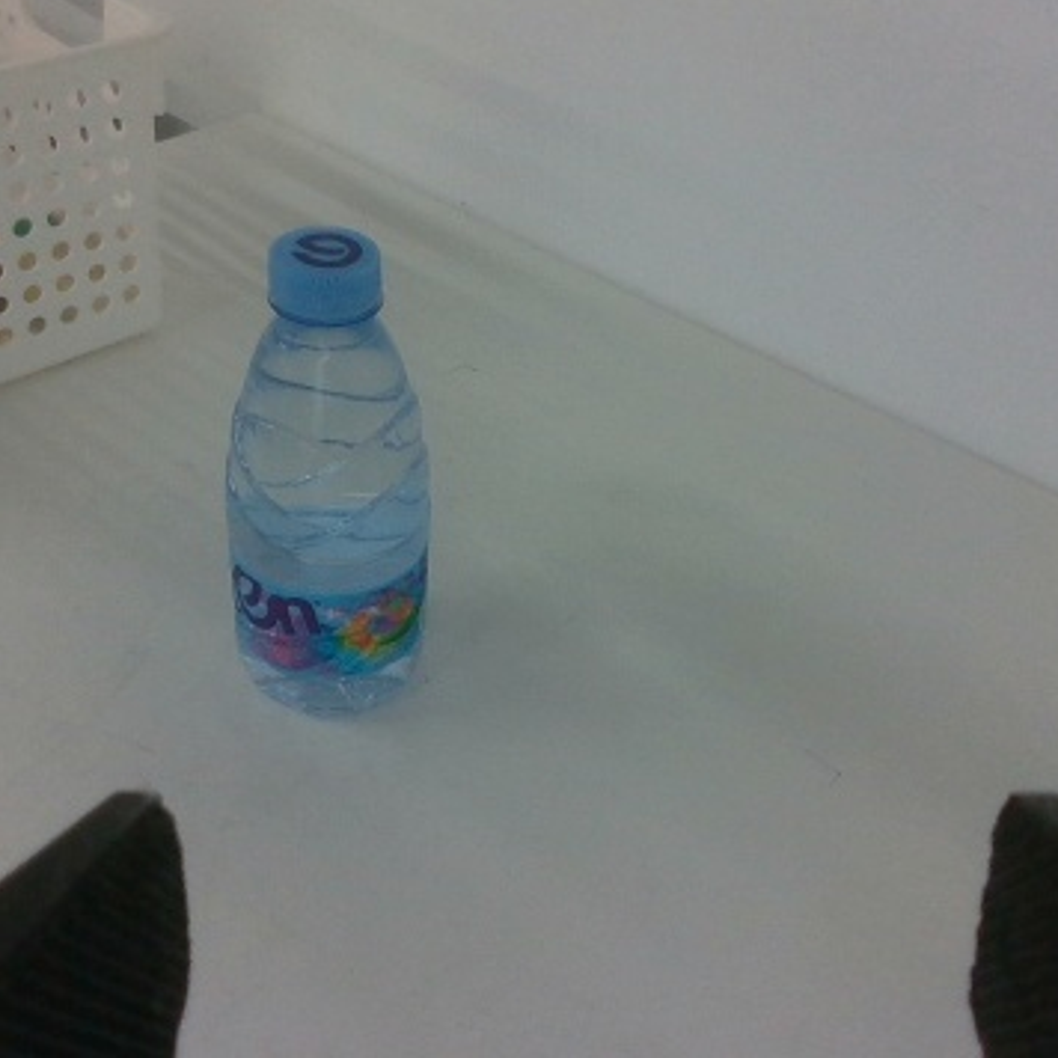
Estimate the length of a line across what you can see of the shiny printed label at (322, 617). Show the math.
Physical size ≈ 5.9 cm
Opposite edges: (238, 622), (419, 613)
Size in pixels = √((419 − 238)² + (622 − 613)²) = 181 px
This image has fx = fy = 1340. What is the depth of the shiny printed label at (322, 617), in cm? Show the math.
Distance = focal length × physical size ÷ size in pixels = 1340 × 5.9 ÷ 181 = 43.7 cm
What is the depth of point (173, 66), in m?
0.897
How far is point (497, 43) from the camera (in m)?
0.695
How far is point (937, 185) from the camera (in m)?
0.566
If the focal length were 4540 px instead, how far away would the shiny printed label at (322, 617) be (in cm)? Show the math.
Distance = focal length × physical size ÷ size in pixels = 4540 × 5.9 ÷ 181 = 148.0 cm
